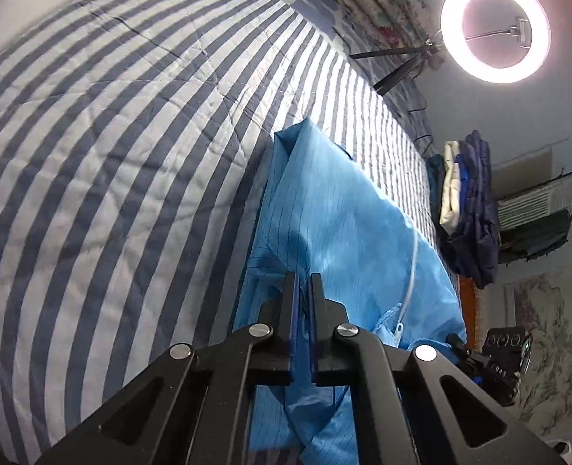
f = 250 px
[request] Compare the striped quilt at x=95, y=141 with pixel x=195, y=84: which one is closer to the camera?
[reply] striped quilt at x=95, y=141
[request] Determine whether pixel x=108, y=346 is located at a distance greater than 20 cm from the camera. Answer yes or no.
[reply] No
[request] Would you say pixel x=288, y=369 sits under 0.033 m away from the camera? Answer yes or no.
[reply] No
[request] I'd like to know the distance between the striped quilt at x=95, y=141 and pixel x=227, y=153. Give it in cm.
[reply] 9.7
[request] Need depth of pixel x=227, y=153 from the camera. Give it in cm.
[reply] 17.9
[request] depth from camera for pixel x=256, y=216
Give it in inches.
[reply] 7.3
